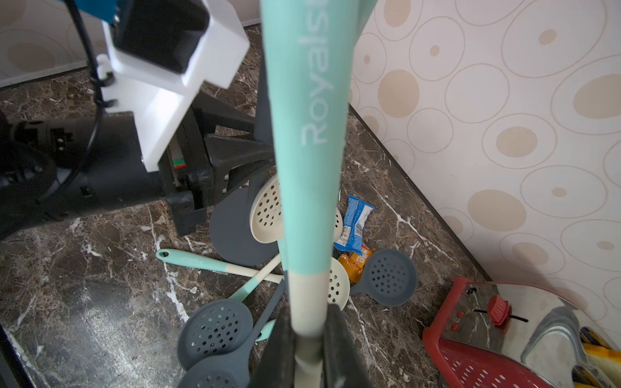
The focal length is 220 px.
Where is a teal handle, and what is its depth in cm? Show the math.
Location: (179, 257)
Edges: (156, 253), (226, 266)
Size in pixels = √((226 - 156)² + (266 - 253)²) = 71 px
Actual size ≈ 11.0 cm
Distance from the camera = focal length × actual size / size in pixels = 220 × 11.0 / 71 = 34.1 cm
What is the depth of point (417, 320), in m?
0.447
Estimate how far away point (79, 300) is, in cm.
30.4
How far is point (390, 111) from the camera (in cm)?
55.8
